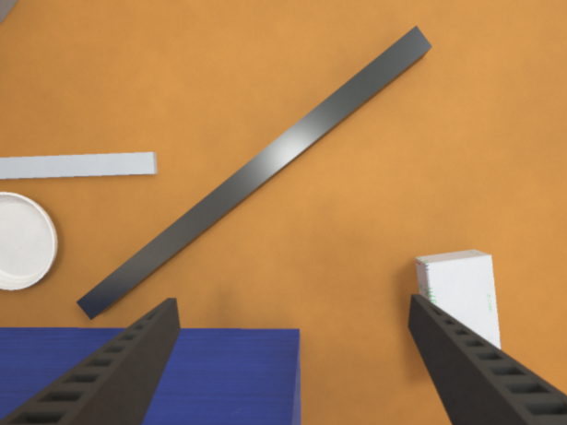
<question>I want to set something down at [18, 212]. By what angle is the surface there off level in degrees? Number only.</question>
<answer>0</answer>
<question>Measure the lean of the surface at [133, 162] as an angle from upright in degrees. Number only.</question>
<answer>90</answer>
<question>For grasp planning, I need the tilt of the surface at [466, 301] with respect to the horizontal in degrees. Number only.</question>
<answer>0</answer>
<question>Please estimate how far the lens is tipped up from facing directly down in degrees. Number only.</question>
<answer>6</answer>
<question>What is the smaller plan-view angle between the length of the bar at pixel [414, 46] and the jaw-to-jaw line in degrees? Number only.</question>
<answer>37</answer>
